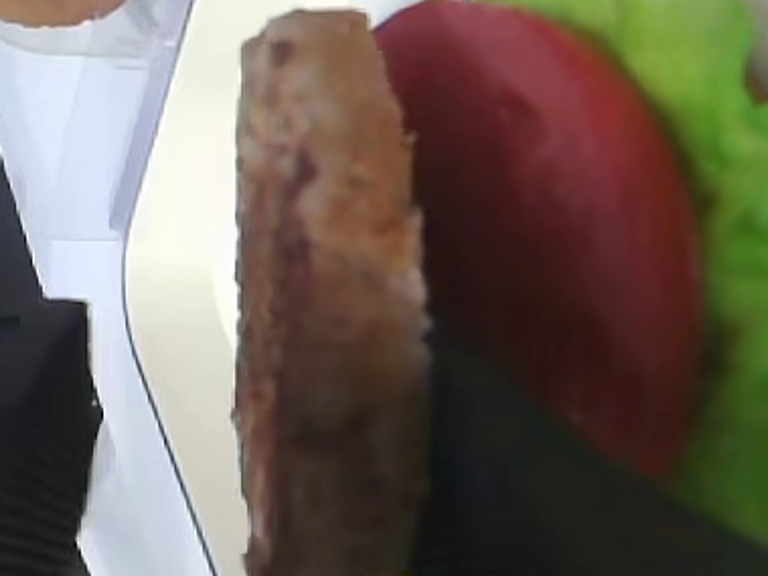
Would the jaws have to travel up or down in the wrist-cam image to be aimed directly at the smooth red tomato slice?
Up.
What's the horizontal offset of the smooth red tomato slice from the tool tip in this view?
Right: 0.039 meters.
What forward distance along the gripper's pointing direction separates the fingertips from the smooth red tomato slice?
0.007 meters.
